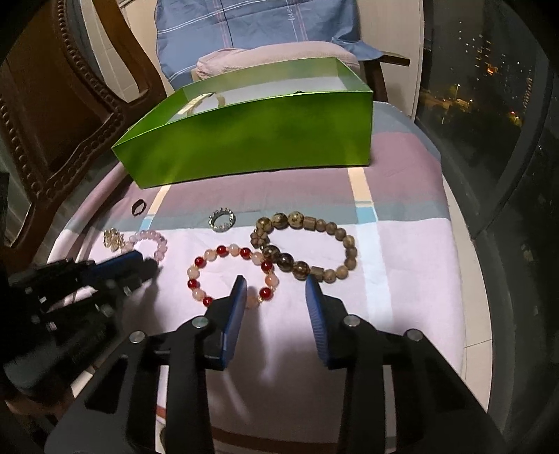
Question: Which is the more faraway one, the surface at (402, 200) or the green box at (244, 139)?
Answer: The green box at (244, 139).

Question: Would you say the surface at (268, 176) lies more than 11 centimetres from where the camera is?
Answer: Yes.

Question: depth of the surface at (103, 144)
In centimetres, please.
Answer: 21 centimetres.

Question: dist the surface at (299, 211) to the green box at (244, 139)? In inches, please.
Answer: 3 inches.

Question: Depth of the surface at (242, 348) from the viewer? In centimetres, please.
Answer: 11 centimetres.

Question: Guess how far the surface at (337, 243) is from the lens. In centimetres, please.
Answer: 14 centimetres.

